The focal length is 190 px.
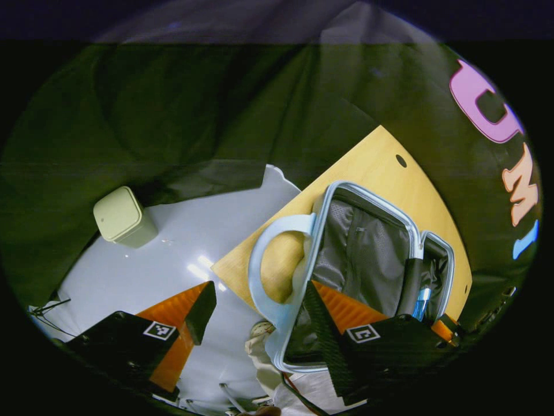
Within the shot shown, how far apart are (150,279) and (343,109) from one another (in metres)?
1.238

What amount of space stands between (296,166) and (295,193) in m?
0.200

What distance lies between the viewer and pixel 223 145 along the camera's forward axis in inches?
28.77

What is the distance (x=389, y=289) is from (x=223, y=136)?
2.533ft

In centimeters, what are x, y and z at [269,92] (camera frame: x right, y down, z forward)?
(-1.9, -50.0, 57.8)

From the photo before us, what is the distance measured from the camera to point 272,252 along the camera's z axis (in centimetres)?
23.9

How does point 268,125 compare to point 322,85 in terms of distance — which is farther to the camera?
point 268,125

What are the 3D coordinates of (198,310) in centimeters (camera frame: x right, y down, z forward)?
(-4.9, 7.4, 9.2)

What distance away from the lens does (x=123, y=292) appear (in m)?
0.582

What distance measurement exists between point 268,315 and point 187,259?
30.47 inches

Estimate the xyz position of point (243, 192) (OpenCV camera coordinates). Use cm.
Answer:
(-19.1, -10.1, 104.7)

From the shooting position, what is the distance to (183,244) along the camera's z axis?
2.663 ft

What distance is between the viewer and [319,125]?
0.771 metres

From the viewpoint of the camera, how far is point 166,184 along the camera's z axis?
28.41 inches

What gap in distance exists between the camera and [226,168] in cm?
87.0

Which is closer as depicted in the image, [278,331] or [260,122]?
[278,331]

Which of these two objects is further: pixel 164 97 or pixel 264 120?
pixel 264 120

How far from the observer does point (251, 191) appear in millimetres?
1067

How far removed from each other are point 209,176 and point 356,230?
770mm

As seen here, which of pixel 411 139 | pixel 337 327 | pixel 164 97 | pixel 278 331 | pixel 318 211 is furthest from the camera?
pixel 411 139

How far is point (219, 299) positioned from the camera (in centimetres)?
73.2

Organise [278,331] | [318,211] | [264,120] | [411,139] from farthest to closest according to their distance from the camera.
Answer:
[264,120]
[411,139]
[318,211]
[278,331]

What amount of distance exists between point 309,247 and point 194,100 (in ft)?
1.610
